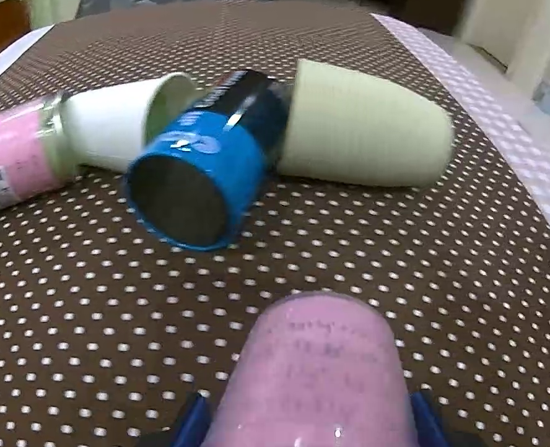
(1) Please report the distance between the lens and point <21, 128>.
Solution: 19.3cm.
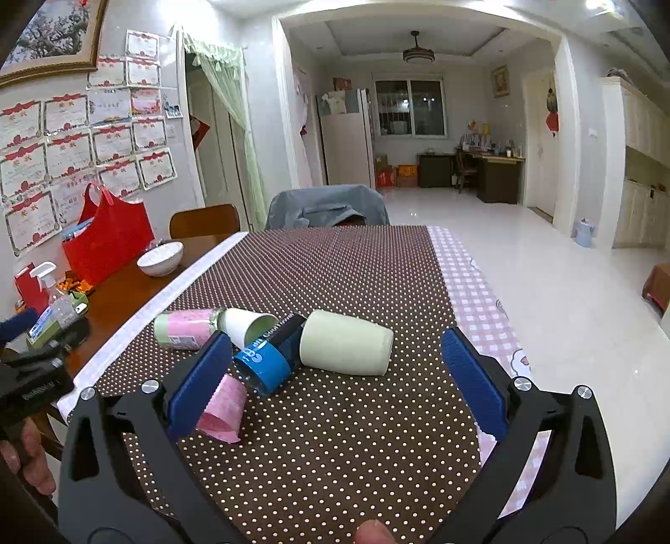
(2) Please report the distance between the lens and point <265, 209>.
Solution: 245.5cm.
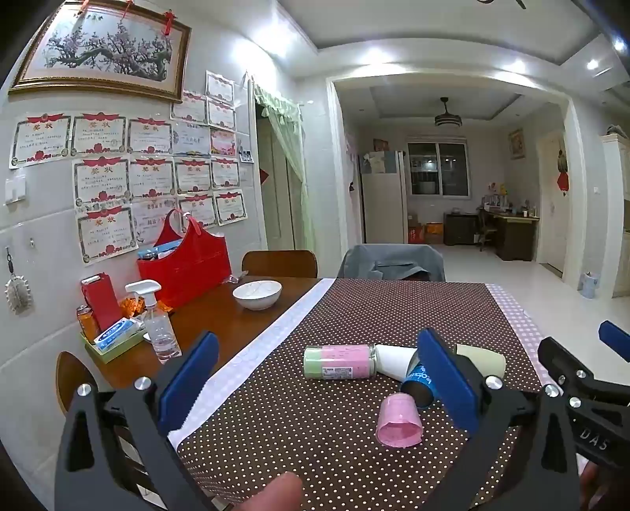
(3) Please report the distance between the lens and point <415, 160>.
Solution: 433.0cm.
